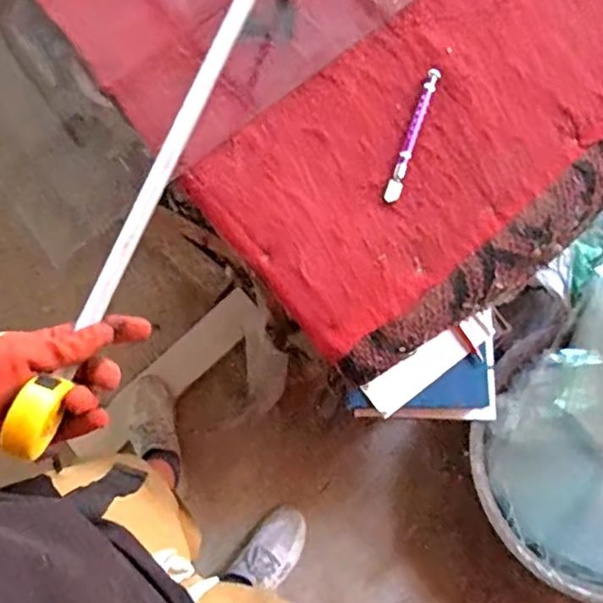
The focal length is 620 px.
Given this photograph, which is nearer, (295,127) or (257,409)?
(295,127)

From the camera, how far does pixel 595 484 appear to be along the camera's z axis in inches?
48.09

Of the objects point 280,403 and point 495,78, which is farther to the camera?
point 280,403

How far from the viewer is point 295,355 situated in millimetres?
1444

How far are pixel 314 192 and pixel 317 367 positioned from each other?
78.1cm

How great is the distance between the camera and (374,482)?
55.47 inches

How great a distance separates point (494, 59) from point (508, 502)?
35.46 inches

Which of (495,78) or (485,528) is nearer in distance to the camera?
(495,78)

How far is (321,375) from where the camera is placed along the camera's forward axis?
1437mm

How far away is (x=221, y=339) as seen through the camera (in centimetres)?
147.0

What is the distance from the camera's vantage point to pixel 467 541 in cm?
134.9

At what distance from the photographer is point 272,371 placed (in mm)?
1450

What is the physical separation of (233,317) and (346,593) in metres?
0.660

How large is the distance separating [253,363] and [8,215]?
2.900 ft

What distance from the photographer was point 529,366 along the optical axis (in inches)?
51.99

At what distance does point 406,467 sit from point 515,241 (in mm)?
870

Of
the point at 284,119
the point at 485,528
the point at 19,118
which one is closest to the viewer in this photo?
the point at 284,119

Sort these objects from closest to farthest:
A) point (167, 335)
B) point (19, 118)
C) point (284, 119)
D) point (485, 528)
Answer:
point (284, 119)
point (485, 528)
point (167, 335)
point (19, 118)

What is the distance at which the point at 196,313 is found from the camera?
150.9 cm

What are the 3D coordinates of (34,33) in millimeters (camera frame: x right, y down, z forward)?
(-711, -713, 1655)

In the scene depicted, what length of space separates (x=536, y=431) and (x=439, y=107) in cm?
82.5

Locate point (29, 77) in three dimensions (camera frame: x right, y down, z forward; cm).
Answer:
(-75.1, -61.8, 171.7)

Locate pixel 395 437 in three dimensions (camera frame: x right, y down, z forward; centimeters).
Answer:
(21.3, 31.0, 141.8)
